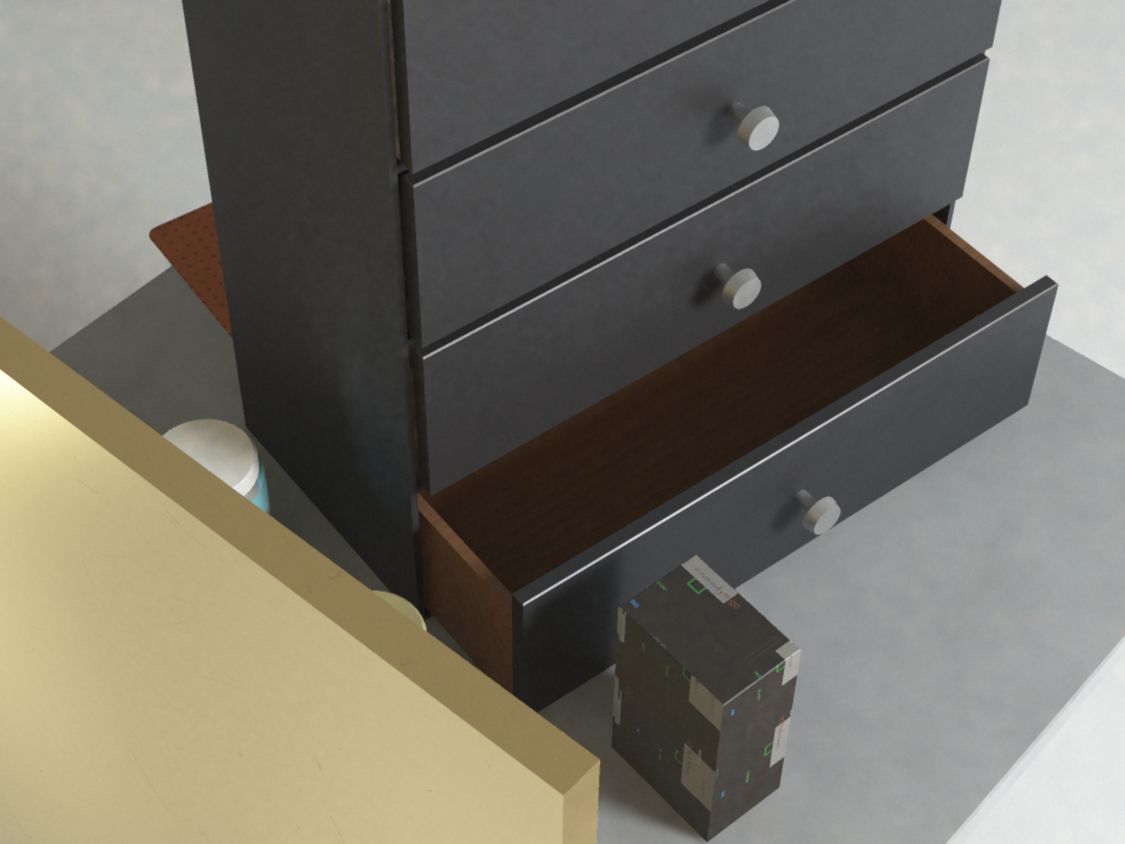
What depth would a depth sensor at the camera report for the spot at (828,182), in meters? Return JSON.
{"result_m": 1.45}
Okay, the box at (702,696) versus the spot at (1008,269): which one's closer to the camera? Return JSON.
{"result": "box at (702,696)"}
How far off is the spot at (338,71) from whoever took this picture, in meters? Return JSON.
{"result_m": 1.18}
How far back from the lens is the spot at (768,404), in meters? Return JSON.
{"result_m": 1.63}
